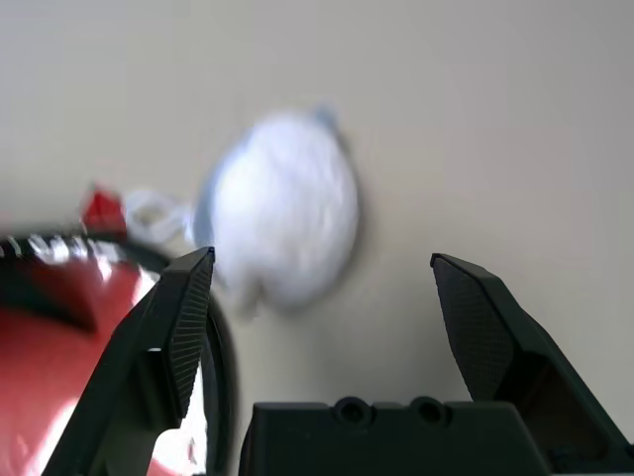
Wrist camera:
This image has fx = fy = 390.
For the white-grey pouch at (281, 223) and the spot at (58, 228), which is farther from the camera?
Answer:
spot at (58, 228)
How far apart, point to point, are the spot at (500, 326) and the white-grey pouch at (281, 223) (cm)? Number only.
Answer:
12.3
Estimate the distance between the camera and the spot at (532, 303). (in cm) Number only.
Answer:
19.8
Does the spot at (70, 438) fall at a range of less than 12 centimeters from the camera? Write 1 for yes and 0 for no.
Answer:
1
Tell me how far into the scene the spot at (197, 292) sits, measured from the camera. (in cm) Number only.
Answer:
10.6
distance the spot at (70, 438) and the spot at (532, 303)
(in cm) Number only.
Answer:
20.4
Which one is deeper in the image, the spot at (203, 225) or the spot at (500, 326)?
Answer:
spot at (203, 225)
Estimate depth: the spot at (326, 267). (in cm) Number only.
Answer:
19.8
